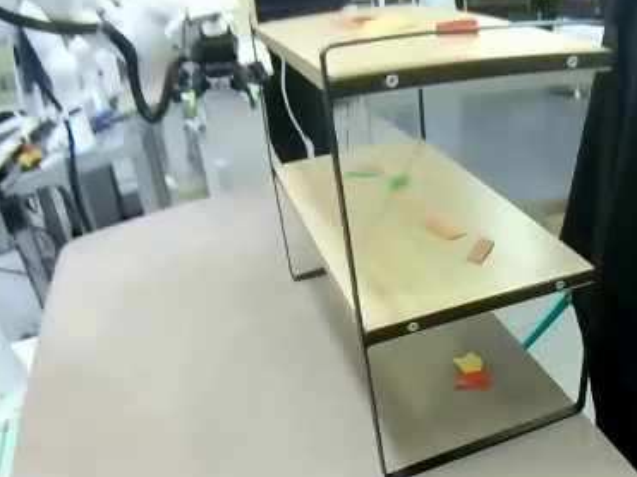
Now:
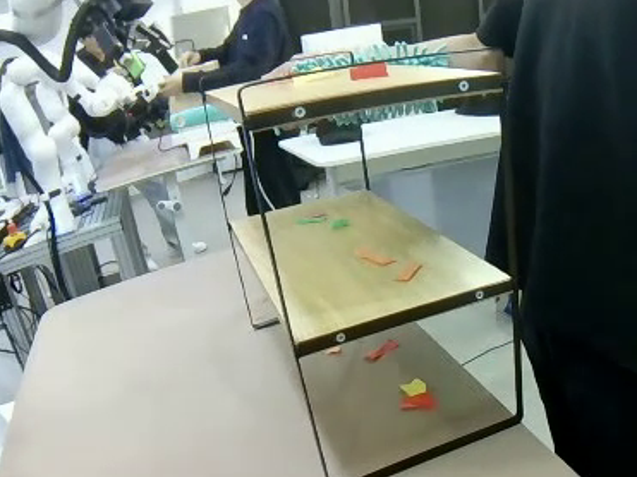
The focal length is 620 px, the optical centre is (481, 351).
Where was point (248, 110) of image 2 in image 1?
[331, 75]
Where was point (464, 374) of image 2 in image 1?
[523, 354]
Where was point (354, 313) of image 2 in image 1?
[426, 298]
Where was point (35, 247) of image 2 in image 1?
[52, 167]
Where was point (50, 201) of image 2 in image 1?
[70, 120]
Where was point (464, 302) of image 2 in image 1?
[543, 292]
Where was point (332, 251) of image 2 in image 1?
[392, 215]
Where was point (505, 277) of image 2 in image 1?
[588, 266]
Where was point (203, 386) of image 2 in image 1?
[240, 344]
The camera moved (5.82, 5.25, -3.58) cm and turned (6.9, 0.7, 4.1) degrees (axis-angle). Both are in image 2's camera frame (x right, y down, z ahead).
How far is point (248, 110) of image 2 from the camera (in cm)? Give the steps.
Match in image 1: (331, 75)
Lens distortion: too large to triangulate
Estimated depth ≈ 38.1 cm
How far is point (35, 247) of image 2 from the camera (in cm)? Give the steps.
Match in image 1: (52, 167)
Lens distortion: too large to triangulate
Estimated depth ≈ 179.9 cm
